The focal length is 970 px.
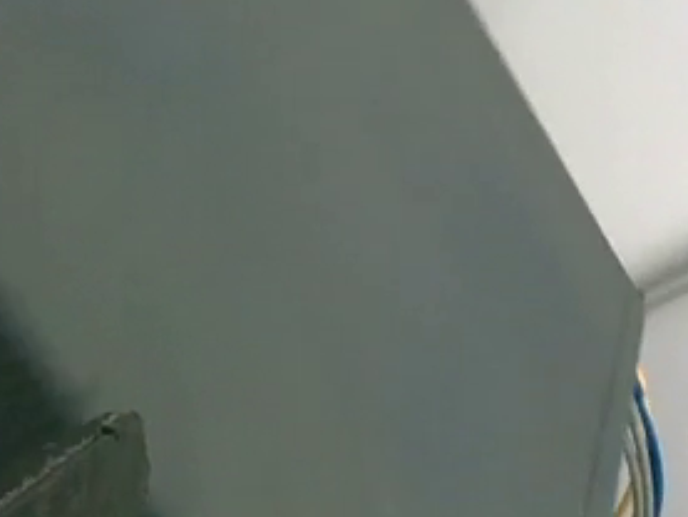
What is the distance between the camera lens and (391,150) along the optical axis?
39.1 cm

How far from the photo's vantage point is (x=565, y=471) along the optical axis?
0.393 meters

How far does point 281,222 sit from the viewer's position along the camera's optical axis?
0.302m

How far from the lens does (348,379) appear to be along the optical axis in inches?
11.52

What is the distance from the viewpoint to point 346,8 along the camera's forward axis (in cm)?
42.0

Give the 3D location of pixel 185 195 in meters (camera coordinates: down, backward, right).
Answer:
(-0.017, -0.266, -0.042)

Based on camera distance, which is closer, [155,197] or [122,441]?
[122,441]

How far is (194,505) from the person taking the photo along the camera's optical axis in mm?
218

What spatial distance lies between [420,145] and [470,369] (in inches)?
4.22

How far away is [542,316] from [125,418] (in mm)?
328

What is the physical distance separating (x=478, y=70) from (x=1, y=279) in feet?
1.239

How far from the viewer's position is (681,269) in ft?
3.365

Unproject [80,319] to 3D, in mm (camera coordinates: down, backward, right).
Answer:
(13, -215, -57)

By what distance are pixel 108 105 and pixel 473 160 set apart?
0.241 meters

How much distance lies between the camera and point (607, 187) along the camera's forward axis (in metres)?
0.905

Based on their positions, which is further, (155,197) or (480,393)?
(480,393)

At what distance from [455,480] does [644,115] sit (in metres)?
0.585

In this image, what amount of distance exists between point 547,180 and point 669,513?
566mm

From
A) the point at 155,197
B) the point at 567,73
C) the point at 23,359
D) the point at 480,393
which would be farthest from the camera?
the point at 567,73

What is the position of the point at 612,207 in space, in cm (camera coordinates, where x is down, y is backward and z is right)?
(-5.0, -93.8, 26.3)

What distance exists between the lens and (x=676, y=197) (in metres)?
0.944

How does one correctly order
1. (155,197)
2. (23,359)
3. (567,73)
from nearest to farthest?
1. (23,359)
2. (155,197)
3. (567,73)

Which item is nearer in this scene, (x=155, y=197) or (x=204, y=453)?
(x=204, y=453)
